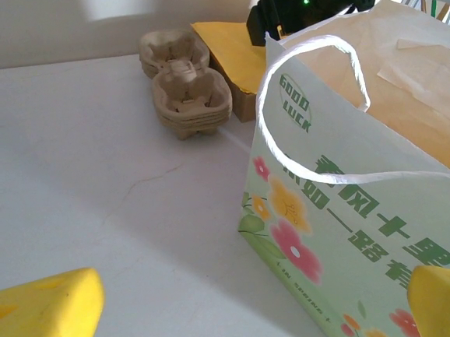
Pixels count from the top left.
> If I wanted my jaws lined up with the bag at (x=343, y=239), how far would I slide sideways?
Estimate: 6.0 centimetres to the right.
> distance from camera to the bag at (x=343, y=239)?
About 20.3 centimetres.
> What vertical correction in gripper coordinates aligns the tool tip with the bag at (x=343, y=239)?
Shift 5.8 centimetres down.
